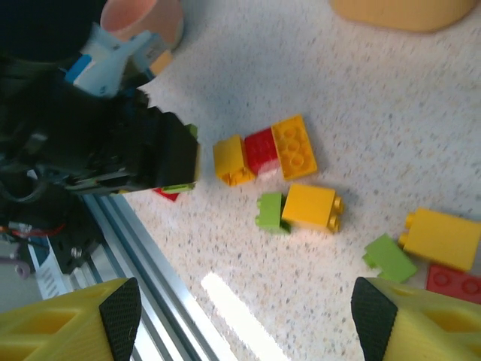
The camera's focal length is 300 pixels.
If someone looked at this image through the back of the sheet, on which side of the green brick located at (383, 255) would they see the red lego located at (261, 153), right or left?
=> right
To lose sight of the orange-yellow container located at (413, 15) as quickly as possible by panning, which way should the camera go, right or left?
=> left
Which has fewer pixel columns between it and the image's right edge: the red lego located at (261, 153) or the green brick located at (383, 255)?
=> the green brick
